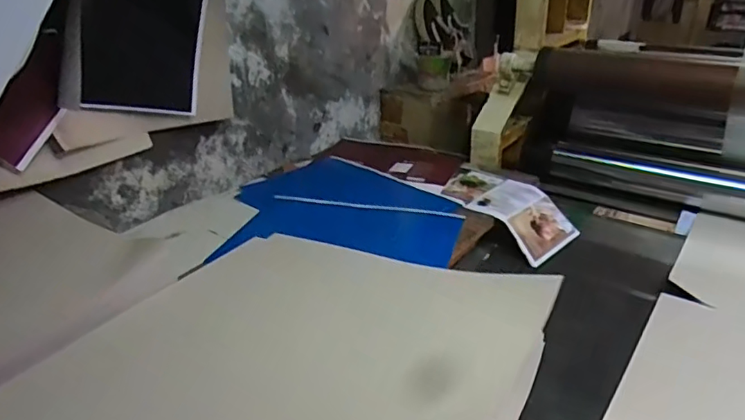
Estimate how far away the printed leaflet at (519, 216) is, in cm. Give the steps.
Edge pixels: (462, 170), (561, 249)
Physical span: about 28.7 cm
Span in pixels = sqrt((561 - 462)^2 + (249 - 170)^2) = 127 px
Focal length: about 540 px
Depth = focal length * physical span / span in pixels = 540 * 28.7 / 127 = 122.0 cm
